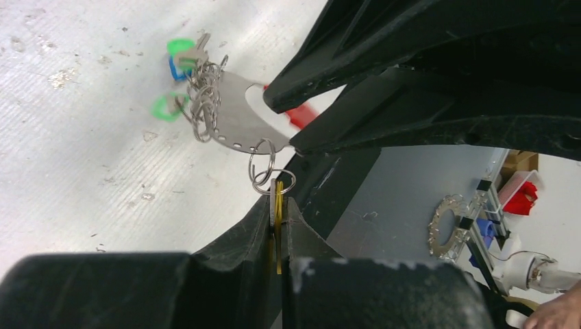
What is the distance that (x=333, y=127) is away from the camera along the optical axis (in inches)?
5.89

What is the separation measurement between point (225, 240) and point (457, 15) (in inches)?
3.96

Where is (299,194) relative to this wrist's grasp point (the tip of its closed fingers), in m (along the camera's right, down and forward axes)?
(0.019, 0.019, 0.255)

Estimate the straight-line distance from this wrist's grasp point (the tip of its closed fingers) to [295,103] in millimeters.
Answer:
50

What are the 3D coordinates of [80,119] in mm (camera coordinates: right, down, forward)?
(-177, -41, 250)

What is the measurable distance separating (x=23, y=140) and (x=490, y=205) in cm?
94.3

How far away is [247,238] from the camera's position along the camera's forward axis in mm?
90

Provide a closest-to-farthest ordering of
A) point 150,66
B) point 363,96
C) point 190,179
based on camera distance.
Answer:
point 363,96 → point 150,66 → point 190,179

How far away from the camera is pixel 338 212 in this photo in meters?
0.455

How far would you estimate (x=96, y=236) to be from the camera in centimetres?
27.0

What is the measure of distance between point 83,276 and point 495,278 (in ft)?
3.609

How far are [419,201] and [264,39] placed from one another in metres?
0.447

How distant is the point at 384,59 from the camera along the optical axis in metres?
0.111

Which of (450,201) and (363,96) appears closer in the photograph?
(363,96)

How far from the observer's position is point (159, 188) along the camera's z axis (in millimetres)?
296

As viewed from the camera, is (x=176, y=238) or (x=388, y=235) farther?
(x=388, y=235)

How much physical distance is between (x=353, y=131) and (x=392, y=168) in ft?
1.349

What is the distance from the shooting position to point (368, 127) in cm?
14.0

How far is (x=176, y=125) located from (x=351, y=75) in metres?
0.226

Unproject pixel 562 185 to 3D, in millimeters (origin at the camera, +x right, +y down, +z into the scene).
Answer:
(1870, 117, 2004)

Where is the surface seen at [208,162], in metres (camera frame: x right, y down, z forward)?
(-0.087, -0.007, 0.323)

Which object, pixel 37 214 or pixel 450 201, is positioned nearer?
pixel 37 214

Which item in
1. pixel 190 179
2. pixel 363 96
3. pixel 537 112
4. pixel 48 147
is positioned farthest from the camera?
pixel 190 179

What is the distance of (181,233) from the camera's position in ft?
1.040

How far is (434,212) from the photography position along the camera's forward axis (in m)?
0.644

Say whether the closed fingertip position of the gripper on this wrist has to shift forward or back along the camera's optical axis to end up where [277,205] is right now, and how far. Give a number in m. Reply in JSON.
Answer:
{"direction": "back", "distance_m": 0.021}

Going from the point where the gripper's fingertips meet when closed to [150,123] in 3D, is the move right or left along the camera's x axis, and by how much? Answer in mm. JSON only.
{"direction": "left", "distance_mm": 128}
